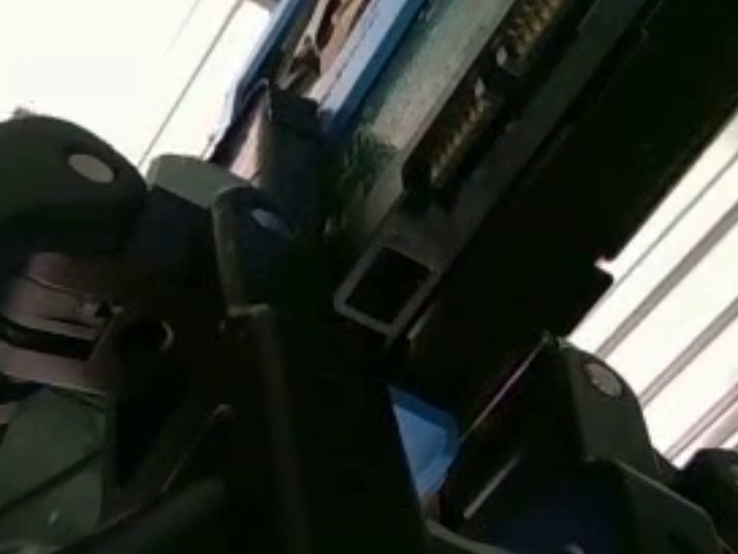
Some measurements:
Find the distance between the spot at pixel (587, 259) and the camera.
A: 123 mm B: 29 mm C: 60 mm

A

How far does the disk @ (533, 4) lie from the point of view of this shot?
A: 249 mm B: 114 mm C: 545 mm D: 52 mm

B

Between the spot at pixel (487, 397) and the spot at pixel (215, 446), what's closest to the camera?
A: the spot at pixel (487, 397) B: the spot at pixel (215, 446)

B

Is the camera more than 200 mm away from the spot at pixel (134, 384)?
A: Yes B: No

B

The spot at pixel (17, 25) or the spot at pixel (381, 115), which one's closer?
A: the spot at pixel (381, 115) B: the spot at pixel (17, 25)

A

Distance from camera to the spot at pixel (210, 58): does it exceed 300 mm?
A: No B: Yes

B

